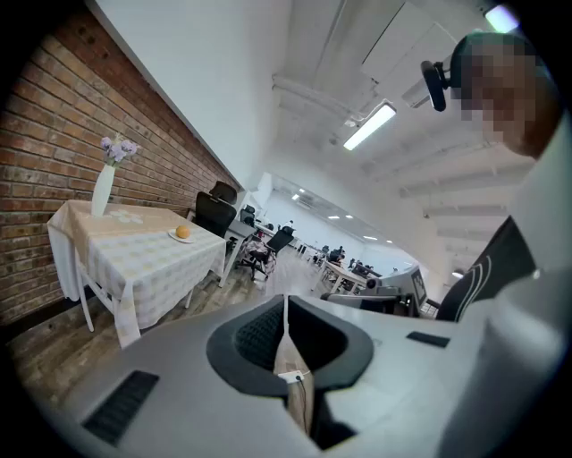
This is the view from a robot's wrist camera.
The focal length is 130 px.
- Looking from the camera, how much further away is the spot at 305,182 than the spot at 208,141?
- 229 cm
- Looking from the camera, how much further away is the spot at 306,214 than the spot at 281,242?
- 326 cm
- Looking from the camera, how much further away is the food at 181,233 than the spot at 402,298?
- 47 cm
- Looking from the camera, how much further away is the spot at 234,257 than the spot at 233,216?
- 23 cm
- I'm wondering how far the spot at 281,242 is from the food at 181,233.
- 206 cm
